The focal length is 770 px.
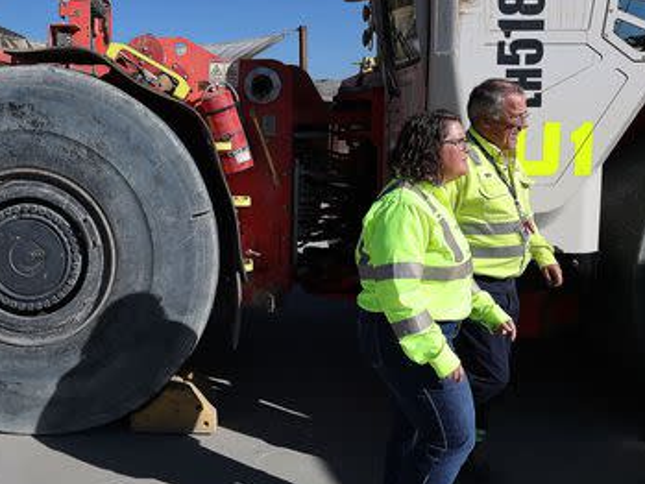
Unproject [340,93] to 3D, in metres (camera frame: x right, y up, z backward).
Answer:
(0.09, 0.86, -4.52)

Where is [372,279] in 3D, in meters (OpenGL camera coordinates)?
(0.14, -0.11, -2.38)

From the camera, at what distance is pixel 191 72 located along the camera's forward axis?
15.8 ft

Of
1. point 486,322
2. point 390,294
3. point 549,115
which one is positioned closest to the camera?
point 390,294

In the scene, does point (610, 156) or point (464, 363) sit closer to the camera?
point (464, 363)

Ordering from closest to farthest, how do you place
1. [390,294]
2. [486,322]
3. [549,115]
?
[390,294] < [486,322] < [549,115]

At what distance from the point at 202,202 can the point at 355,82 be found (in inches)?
79.7

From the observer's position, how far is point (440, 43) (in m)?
3.31

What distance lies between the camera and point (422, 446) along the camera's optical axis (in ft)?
8.07

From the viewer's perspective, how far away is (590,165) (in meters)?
3.47

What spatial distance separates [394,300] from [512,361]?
2666 millimetres

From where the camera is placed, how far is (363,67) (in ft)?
16.5

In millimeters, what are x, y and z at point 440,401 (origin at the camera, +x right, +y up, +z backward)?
(329, -464, -2389)

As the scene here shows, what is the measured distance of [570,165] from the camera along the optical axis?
11.3 feet

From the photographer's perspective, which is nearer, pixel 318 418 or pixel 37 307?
pixel 37 307

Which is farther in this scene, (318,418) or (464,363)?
(318,418)

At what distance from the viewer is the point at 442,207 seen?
2.43m

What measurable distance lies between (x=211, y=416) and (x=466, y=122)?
167 centimetres

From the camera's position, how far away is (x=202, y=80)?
15.9 feet

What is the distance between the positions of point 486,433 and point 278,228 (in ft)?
4.16

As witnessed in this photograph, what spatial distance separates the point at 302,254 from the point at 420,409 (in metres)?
1.91

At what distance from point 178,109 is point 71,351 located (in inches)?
47.2

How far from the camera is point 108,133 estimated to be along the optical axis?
316 centimetres
